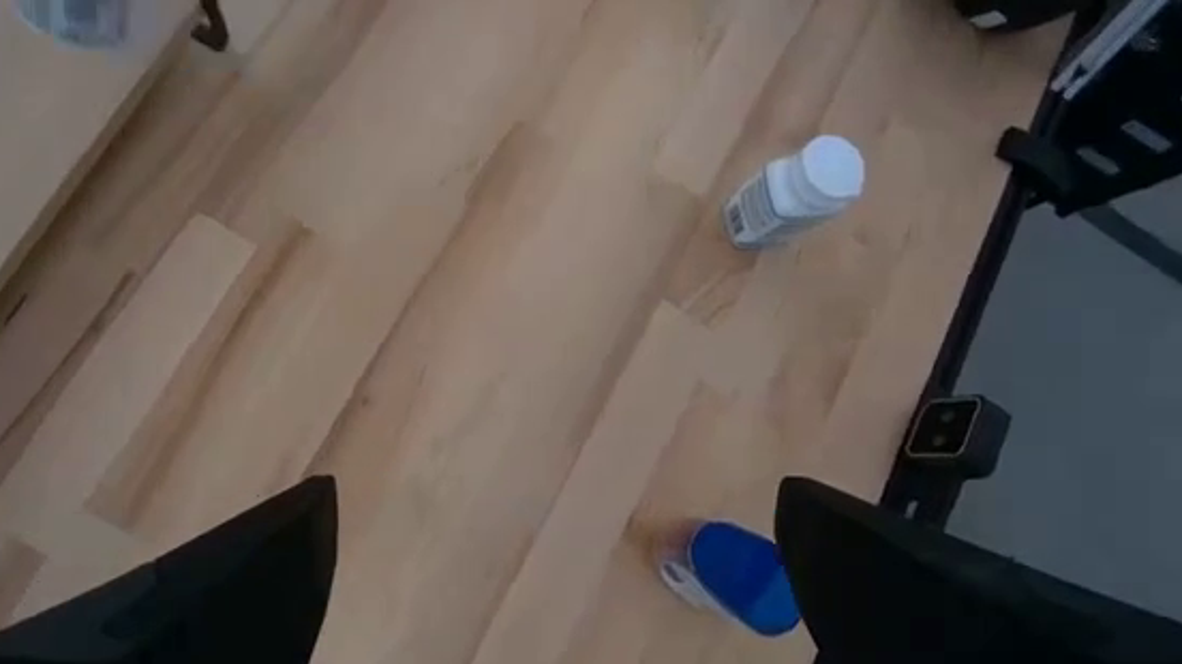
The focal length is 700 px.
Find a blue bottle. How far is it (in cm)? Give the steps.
Location: (737, 577)
Edge pixels: (721, 608), (755, 534)
Span in the image = √((755 − 721)² + (608 − 534)²) = 81 px
Actual span ≈ 4.2 cm
Depth = focal length × actual span ÷ span in the image = 700 × 4.2 ÷ 81 = 36.3 cm
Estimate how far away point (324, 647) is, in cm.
39.0
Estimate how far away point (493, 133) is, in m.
0.452
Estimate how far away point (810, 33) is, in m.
0.509
